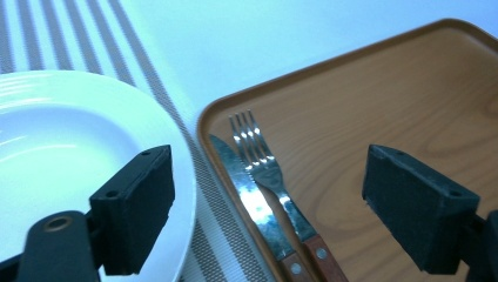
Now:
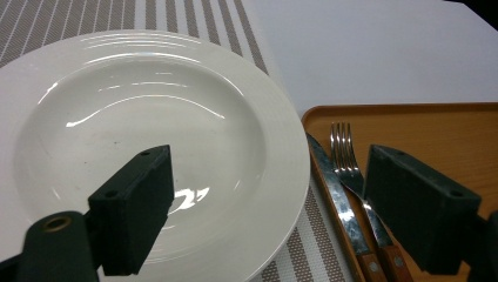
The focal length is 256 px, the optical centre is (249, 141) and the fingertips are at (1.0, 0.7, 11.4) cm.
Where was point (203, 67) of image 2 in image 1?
[55, 103]
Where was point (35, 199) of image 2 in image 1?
out of view
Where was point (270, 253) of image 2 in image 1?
out of view
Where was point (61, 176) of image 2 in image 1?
out of view
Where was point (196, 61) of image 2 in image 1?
[46, 99]
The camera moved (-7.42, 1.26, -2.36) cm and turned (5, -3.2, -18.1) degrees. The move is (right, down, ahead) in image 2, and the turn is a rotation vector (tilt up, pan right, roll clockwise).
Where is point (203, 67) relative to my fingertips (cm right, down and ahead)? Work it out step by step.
In image 1: (55, 103)
Lens distortion: small
Corrected for the turn = (55, 103) rotated by (-5, 3.2, 18.1) degrees = (96, 73)
Shift in x = 96 - 203 = -107 px
Pixels from centre = 96 - 249 = -153 px
Depth = (focal length * move right - pixels from centre * move ahead) / shift = (256 * (-7.42) - (-153) * (-2.36)) / (-107) = (-1899.52 - 361.08) / (-107) = -2260.6 / (-107) = 21.1 cm
Right of the camera = (x - centre x) * depth / focal length = (203 - 249) * 21.1 / 256 = -3.8 cm
Down from the camera = (y - centre y) * depth / focal length = (67 - 141) * 21.1 / 256 = -6.1 cm
From the fingertips = (right, down, depth) - fingertips = (-3.8, -6.1, 21.1) - (1.0, 0.7, 11.4) = (-4.8, -6.8, 9.7) cm
Between the fingers? no
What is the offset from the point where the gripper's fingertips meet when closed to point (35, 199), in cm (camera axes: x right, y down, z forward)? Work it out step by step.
In image 1: out of view, so can't triangulate
Depth by eye: about 13.6 cm
Right of the camera = (x - centre x) * depth / focal length = (35 - 249) * 13.6 / 256 = -11.4 cm
Down from the camera = (y - centre y) * depth / focal length = (199 - 141) * 13.6 / 256 = 3.1 cm
From the fingertips = (right, down, depth) - fingertips = (-11.4, 3.1, 13.6) - (1.0, 0.7, 11.4) = (-12.4, 2.4, 2.2) cm
Between the fingers? no
